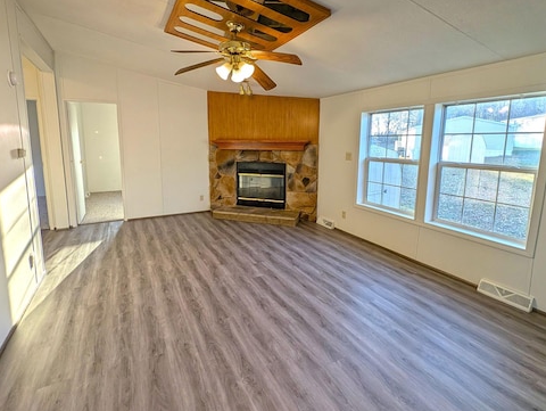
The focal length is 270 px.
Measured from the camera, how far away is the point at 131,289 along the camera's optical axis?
8.72 feet

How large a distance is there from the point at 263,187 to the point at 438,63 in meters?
3.31

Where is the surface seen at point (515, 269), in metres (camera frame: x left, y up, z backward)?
(-2.20, -0.55, -2.63)

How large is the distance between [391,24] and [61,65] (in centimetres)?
455

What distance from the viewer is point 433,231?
322 centimetres

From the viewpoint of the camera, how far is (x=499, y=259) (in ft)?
8.90

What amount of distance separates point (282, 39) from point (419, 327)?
2664 millimetres

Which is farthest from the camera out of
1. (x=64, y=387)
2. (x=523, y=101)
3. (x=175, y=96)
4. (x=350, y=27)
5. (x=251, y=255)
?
(x=175, y=96)

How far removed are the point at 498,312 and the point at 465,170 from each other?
4.50 feet

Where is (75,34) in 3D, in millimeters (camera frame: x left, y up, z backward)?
(2404, 2085, -2940)

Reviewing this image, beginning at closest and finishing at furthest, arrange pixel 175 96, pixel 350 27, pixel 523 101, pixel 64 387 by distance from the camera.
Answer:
pixel 64 387 < pixel 350 27 < pixel 523 101 < pixel 175 96

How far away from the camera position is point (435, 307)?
2564 millimetres

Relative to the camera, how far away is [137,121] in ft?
14.3

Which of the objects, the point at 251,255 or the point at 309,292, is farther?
the point at 251,255

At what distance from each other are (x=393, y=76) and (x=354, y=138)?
107cm

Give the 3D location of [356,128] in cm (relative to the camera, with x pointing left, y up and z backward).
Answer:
(-123, 119, -396)

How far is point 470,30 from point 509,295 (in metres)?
2.34

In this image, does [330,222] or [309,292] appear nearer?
[309,292]

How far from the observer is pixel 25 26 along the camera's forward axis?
242 cm

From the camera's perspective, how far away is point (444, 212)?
322 cm

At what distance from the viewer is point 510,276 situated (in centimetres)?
267

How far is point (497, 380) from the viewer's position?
6.10 feet

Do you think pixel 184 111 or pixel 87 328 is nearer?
pixel 87 328
